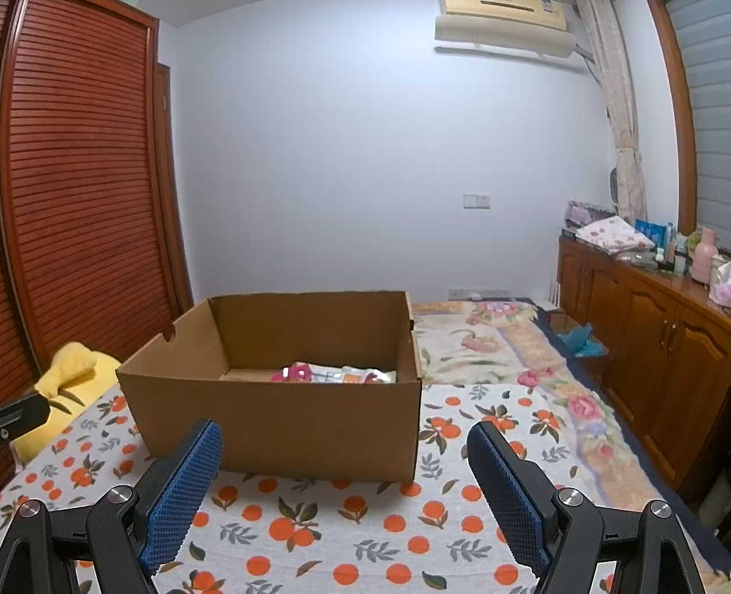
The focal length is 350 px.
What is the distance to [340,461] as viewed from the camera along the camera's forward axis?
0.306 m

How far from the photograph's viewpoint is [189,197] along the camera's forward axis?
212.9 centimetres

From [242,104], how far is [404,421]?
2270 millimetres

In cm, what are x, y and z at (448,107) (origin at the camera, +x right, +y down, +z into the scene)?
(51.1, -114.3, 187.2)

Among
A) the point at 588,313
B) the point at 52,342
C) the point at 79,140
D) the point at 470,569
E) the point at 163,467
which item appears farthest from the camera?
the point at 588,313

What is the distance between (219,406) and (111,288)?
959 mm

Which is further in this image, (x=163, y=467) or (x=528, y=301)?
(x=528, y=301)

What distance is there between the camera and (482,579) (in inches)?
7.83

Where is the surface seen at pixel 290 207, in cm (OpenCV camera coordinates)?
(-46.3, -56.4, 212.8)

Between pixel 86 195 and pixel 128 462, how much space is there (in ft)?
2.977

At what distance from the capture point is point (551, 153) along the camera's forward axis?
1891 mm

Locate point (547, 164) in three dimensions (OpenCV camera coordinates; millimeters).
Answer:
(1154, -857, 1915)

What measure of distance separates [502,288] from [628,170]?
1147 mm

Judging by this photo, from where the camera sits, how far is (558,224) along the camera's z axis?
6.660ft

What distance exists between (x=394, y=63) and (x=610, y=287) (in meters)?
1.734

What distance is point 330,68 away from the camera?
1832 millimetres

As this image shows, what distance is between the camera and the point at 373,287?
7.424 ft

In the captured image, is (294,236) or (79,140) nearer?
(79,140)

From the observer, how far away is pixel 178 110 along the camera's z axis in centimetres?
193.3

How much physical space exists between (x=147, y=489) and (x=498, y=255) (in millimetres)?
2281

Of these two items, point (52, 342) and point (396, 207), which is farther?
point (396, 207)

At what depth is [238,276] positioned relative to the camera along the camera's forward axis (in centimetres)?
229.3

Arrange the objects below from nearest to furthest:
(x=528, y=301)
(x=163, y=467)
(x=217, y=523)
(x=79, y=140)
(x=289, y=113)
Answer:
(x=163, y=467)
(x=217, y=523)
(x=79, y=140)
(x=289, y=113)
(x=528, y=301)
